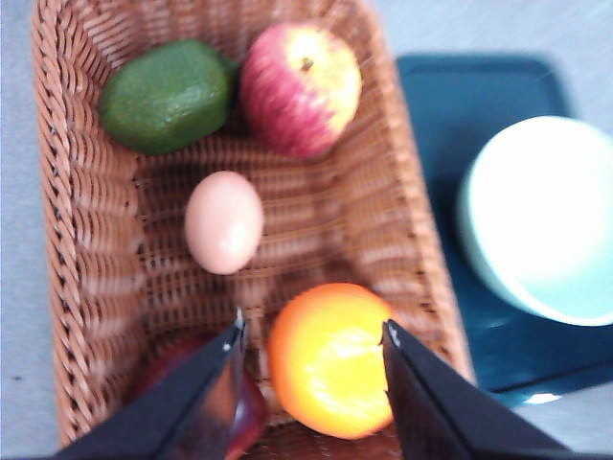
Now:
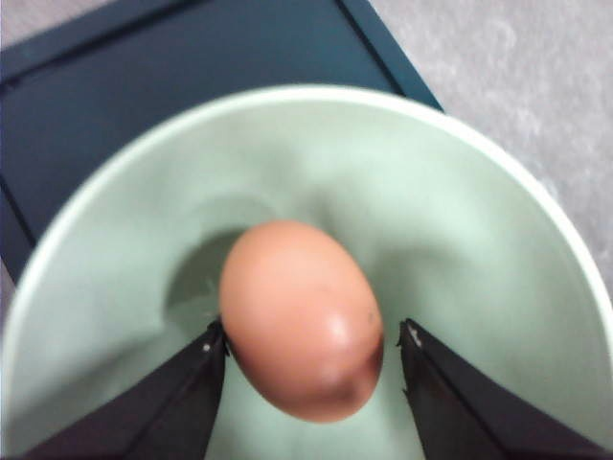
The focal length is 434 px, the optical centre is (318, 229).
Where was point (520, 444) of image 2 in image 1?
on the gripper
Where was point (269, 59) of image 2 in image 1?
[524, 107]
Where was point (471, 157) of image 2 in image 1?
out of view
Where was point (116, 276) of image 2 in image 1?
[492, 162]
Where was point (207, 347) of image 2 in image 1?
on the gripper
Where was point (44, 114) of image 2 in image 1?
[429, 89]
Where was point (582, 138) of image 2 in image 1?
out of view
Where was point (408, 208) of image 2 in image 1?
[582, 188]
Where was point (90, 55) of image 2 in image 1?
[453, 71]
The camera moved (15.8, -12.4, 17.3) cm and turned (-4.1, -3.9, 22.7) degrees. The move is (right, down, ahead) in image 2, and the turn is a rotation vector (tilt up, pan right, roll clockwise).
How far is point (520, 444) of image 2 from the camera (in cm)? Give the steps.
In image 1: it moves with the camera, so can't triangulate
Estimated depth ~ 7.1 cm
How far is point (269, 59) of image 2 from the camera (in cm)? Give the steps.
In image 1: (524, 107)
Lens distortion: small
With the camera's turn undone = (524, 107) rotated by (4.1, 3.9, -22.7) degrees = (493, -12)
Disparity in x = 493 - 269 = 224 px
Pixels from centre = 493 - 318 = 175 px
Depth = (focal length * move right - pixels from centre * move ahead) / disparity = (434 * 15.8 - 175 * 17.3) / 224 = (6857.2 - 3027.5) / 224 = 3829.7 / 224 = 17.1 cm
